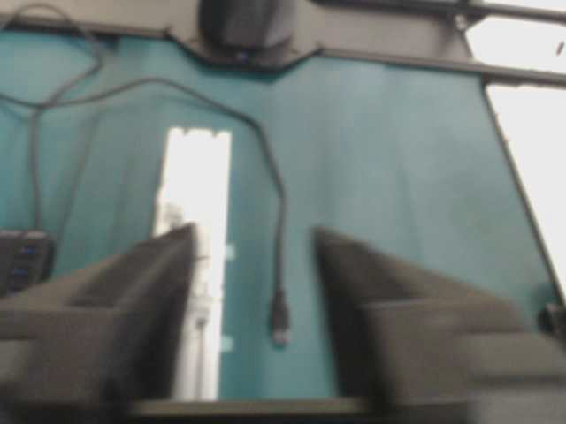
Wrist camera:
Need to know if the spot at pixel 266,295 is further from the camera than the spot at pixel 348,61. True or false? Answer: false
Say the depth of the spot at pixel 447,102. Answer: 0.711 m
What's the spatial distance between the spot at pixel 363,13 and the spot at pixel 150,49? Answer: 0.326 m
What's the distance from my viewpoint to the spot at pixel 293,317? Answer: 0.481 m
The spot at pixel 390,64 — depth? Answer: 0.748 m
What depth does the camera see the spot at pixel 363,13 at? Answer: 0.831 m
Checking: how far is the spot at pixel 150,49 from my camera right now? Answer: 0.702 m
